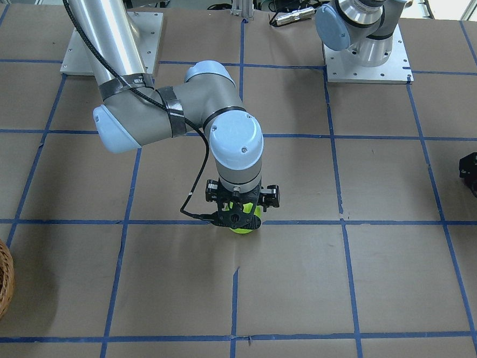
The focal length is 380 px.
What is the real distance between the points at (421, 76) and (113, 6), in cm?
87.2
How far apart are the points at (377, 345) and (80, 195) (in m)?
0.722
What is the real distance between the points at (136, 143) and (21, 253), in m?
0.450
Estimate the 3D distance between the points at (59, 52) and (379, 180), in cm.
96.5
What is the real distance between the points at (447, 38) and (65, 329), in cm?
128.2
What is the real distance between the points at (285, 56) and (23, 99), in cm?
72.1
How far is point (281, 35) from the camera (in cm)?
114.9
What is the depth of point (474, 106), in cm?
105.6
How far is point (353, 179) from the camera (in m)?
0.924
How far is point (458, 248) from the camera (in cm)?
84.4
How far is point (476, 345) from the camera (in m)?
0.747
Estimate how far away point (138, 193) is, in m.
0.875
